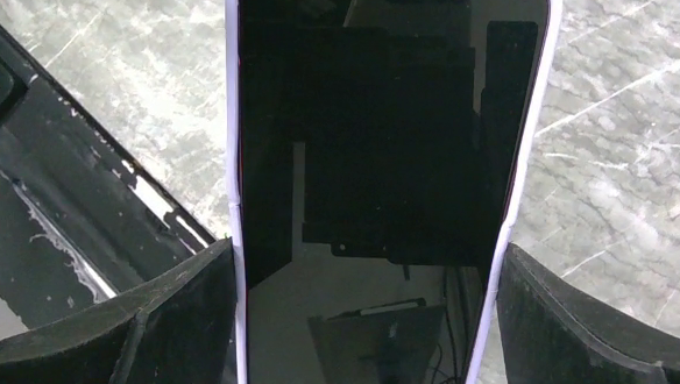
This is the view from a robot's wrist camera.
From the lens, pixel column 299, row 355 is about 15.6 centimetres away.
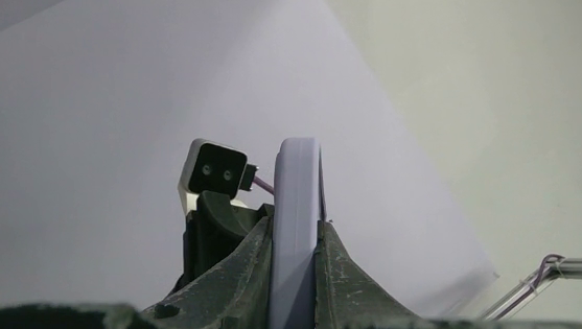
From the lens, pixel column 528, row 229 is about 105.4 centimetres away.
